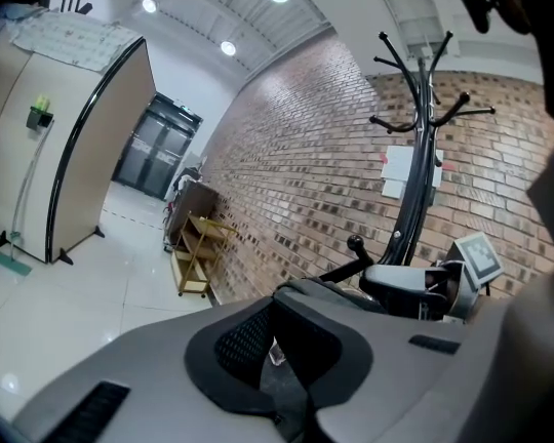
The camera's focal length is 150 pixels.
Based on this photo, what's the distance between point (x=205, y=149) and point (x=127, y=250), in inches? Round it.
Roughly 149 in
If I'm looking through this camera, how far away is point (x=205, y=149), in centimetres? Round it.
Roughly 406 cm
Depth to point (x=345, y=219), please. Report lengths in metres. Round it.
Roughly 0.77 m
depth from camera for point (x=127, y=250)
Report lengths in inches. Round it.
Roughly 49 in
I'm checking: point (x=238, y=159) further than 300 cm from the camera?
No
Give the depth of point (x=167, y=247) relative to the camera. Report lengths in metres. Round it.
Roughly 1.68 m
